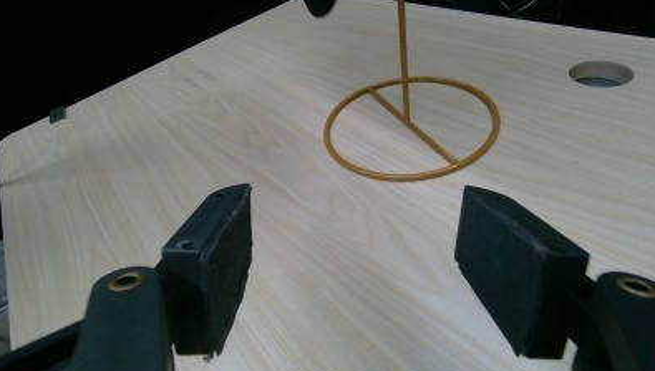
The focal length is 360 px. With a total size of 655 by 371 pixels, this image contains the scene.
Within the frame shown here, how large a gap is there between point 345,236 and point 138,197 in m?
0.216

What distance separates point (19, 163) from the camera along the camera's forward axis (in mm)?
443

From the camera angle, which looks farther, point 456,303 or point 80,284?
point 80,284

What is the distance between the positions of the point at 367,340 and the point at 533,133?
0.221 metres

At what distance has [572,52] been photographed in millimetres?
378

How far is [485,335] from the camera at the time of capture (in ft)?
0.648

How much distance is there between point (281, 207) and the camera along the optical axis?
0.299m

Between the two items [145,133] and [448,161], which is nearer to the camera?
[448,161]

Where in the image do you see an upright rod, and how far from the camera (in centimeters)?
(403, 52), 29.8 centimeters

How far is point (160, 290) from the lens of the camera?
0.062 m

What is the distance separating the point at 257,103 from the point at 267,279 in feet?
0.815

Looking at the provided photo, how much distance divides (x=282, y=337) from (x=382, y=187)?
0.136 m

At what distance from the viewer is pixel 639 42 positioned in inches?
14.53

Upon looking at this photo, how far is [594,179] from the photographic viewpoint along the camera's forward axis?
0.258 metres

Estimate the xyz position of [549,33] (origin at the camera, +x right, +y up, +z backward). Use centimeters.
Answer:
(25.4, 17.4, -41.4)

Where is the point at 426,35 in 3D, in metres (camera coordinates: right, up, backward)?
(0.129, 0.196, -0.470)

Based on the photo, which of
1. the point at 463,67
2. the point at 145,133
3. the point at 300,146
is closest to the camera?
the point at 300,146

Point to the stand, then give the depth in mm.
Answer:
(405, 81), 317 mm

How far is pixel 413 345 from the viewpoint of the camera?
0.661ft
